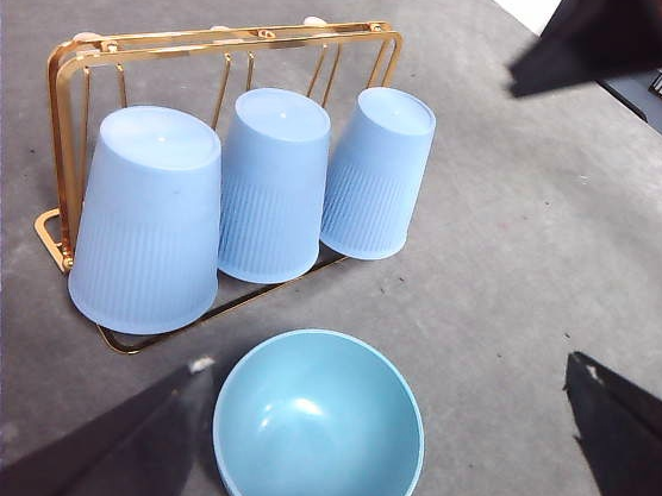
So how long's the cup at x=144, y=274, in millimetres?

129 millimetres

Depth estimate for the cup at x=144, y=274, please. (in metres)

0.295 metres

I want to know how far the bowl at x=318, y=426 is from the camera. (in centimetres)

35.0 centimetres

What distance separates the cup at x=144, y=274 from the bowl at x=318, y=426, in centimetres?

14.5 centimetres

